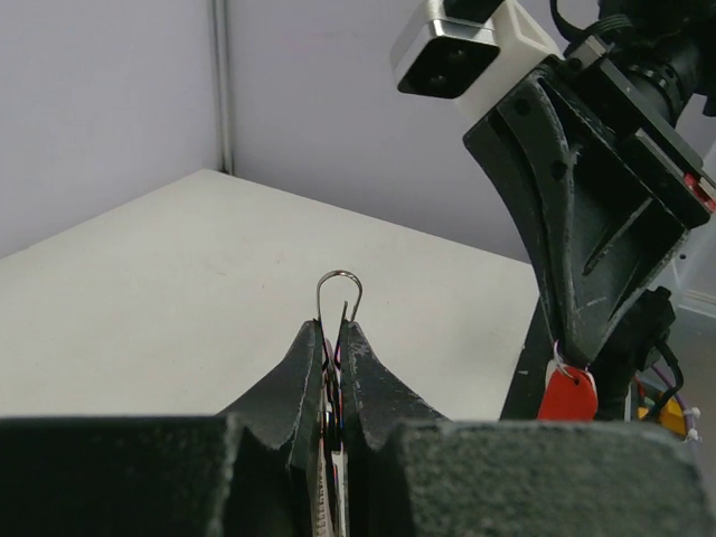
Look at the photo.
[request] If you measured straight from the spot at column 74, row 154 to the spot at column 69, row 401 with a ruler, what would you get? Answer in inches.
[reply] 16.1 in
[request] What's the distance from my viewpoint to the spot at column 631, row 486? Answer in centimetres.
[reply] 3.1 cm
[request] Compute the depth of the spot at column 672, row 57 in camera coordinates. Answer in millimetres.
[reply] 254 mm
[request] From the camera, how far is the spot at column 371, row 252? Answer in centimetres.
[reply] 77.1 cm
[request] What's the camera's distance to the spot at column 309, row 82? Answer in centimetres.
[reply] 86.6 cm
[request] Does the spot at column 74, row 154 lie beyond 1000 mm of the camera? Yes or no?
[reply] no
